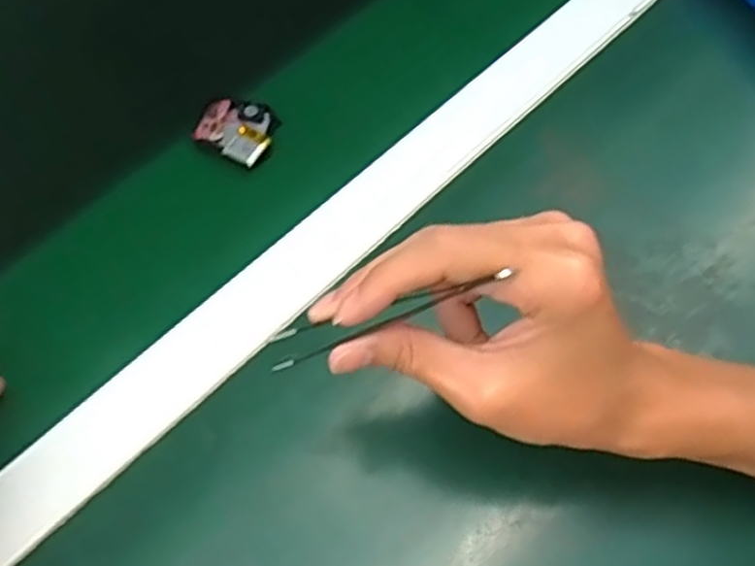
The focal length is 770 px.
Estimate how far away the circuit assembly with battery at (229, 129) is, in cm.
45.3
